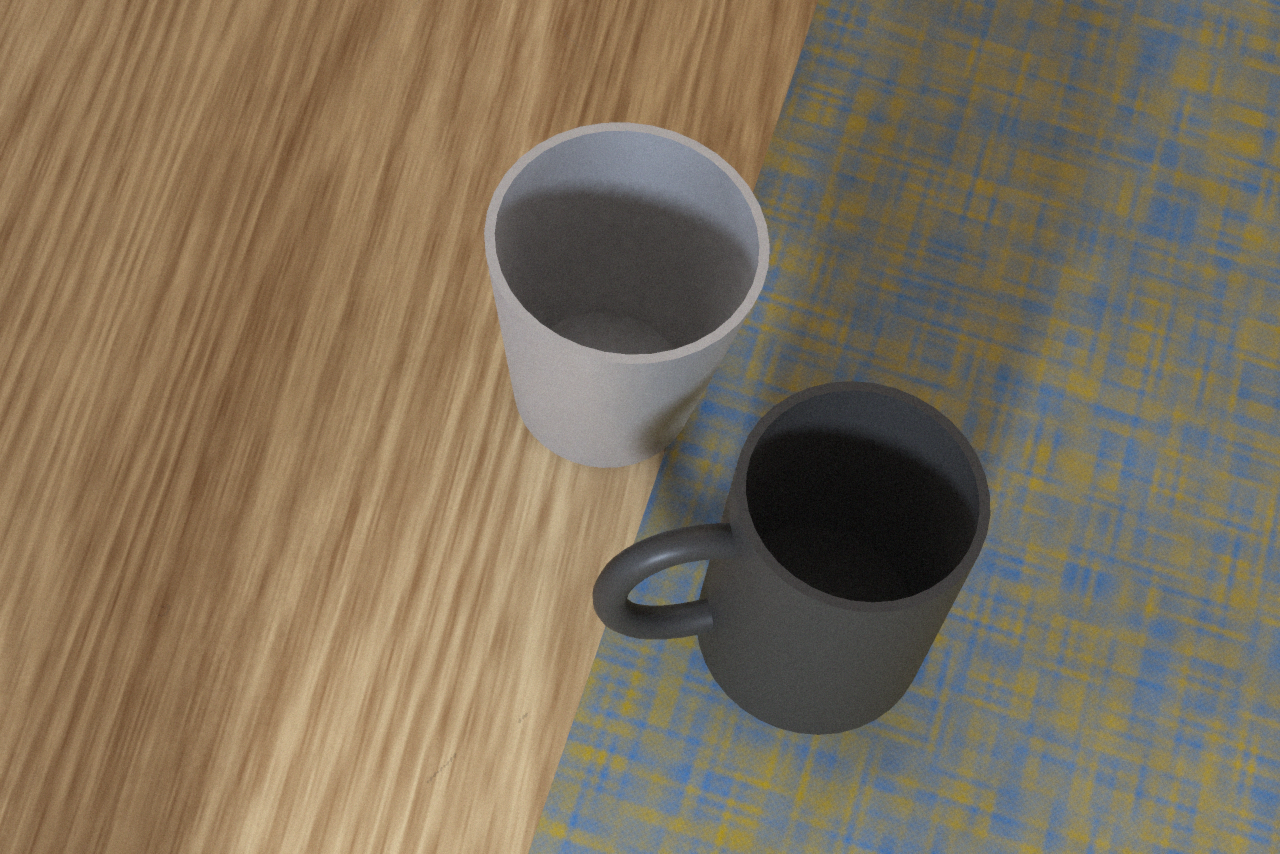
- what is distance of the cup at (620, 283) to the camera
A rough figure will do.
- 0.74 m
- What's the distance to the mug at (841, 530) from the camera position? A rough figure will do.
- 0.72 m
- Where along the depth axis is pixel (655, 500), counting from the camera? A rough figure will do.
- 0.72 m
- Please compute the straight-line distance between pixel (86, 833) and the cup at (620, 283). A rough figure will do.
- 0.23 m
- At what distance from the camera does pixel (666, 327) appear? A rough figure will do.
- 0.74 m
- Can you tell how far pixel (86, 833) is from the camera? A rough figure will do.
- 0.66 m
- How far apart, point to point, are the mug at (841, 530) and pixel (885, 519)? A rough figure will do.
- 0.02 m
